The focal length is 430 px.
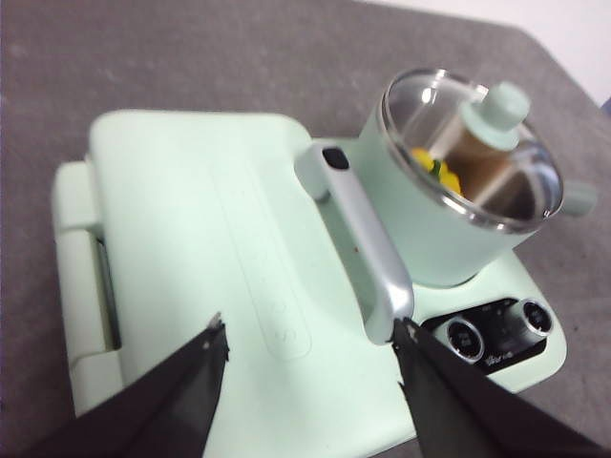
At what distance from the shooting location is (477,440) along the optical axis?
0.240 ft

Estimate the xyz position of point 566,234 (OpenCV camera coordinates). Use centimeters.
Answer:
(33.1, 0.6, 56.9)

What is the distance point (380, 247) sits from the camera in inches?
10.30

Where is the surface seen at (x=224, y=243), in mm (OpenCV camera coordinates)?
(-54, 9, 267)

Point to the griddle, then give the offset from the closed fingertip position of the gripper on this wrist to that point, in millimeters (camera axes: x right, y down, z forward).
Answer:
(310, 327), offset (-2, 28, 131)

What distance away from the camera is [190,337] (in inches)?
8.94

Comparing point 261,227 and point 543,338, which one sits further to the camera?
point 543,338

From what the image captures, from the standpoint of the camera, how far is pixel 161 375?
90 millimetres

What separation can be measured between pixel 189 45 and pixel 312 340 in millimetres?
417

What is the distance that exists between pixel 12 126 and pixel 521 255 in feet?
1.746

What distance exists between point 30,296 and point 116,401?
0.265 m

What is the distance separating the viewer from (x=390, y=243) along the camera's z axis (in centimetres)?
26.7

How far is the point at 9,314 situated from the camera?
0.933 feet

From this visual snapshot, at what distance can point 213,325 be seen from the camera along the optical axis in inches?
4.70

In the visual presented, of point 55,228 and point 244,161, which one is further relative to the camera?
point 244,161

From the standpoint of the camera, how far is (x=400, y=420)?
24.3 cm

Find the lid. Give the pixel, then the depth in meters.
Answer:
(477, 143), 0.319 meters

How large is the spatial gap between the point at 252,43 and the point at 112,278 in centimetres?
42.6

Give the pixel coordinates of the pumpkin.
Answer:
(430, 162)

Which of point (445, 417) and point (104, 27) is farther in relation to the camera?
point (104, 27)
